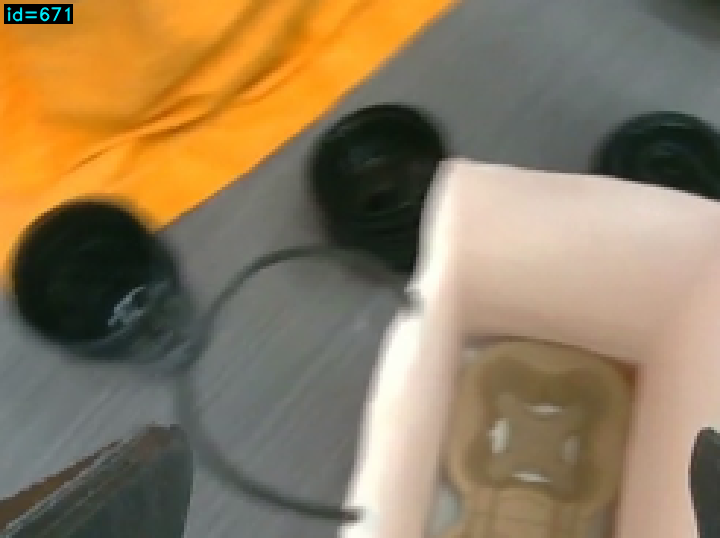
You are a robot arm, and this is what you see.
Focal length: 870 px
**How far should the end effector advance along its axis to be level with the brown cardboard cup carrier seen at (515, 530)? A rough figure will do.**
160mm

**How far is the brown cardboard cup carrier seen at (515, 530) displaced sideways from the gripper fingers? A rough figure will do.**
Right by 38mm

